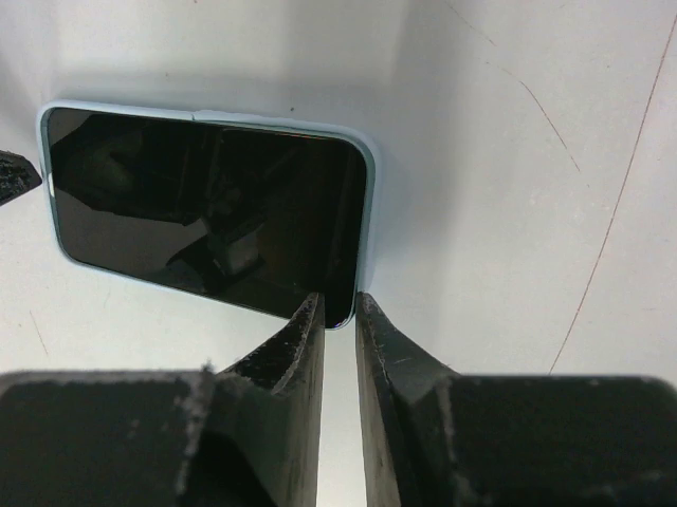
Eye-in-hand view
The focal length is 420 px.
Operator: what is distance of the spot at (582, 358) to the camera
[A] 0.084 meters [B] 0.150 meters
Robot: B
Operator: Let me know whether the spot at (389, 351) is farther from the camera than 0.14 meters.
[A] Yes [B] No
Robot: B
Operator: What's the camera depth reading for the spot at (616, 241)?
[A] 0.221 meters [B] 0.359 meters [C] 0.084 meters [D] 0.136 meters
Robot: D
Operator: how far is the spot at (616, 241) from the spot at (389, 351) in real life
[A] 0.025 meters [B] 0.096 meters [C] 0.186 meters [D] 0.049 meters
Robot: B
Operator: Tell me the distance from the camera to the spot at (202, 200).
[A] 0.662 meters [B] 0.417 meters [C] 0.166 meters [D] 0.263 meters
Robot: C
Operator: what is distance of the spot at (397, 351) to the camera
[A] 0.091 meters [B] 0.204 meters [C] 0.136 meters [D] 0.305 meters
Robot: A
Operator: Give the depth of the spot at (240, 437) relative to the camera.
[A] 0.010 meters [B] 0.044 meters [C] 0.016 meters [D] 0.027 meters
Robot: B
